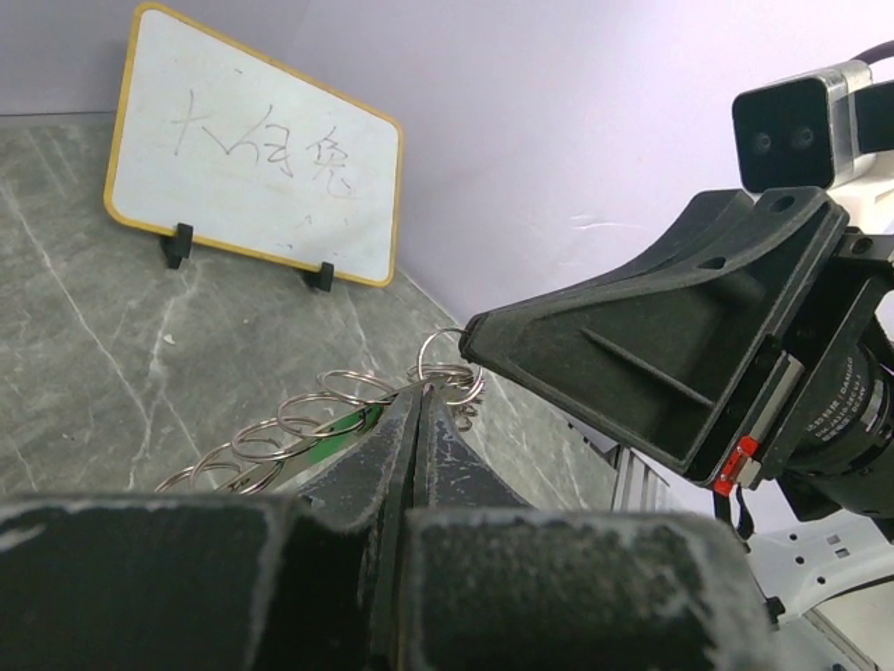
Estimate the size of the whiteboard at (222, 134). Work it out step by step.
Physical span ≈ 29.5 cm
Opposite edges: (119, 109), (398, 177)
Span in pixels = √((398 − 119)² + (177 − 109)²) = 287 px
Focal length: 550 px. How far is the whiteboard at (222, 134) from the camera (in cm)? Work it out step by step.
Depth = focal length × physical span / span in pixels = 550 × 29.5 / 287 = 56.5 cm
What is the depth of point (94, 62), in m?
0.548
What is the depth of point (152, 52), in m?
0.489
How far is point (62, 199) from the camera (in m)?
0.472
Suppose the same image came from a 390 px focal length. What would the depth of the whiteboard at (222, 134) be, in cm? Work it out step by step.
Depth = focal length × physical span / span in pixels = 390 × 29.5 / 287 = 40.1 cm
